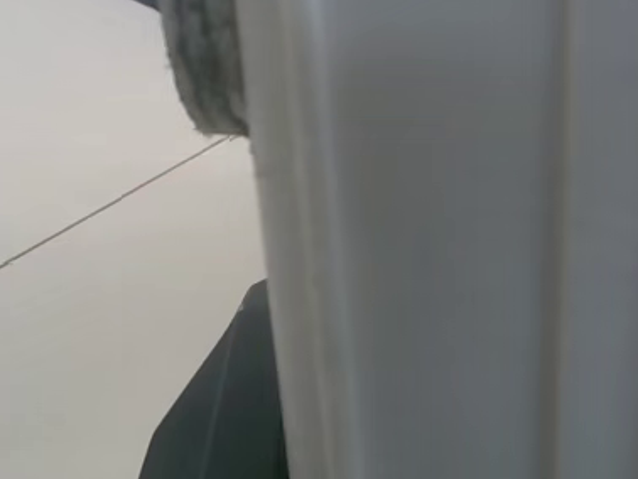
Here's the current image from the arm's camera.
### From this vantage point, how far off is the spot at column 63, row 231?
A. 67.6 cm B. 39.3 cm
B

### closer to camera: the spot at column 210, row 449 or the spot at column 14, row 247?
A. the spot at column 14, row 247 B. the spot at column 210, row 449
B

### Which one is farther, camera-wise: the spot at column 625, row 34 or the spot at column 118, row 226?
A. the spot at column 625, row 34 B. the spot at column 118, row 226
B

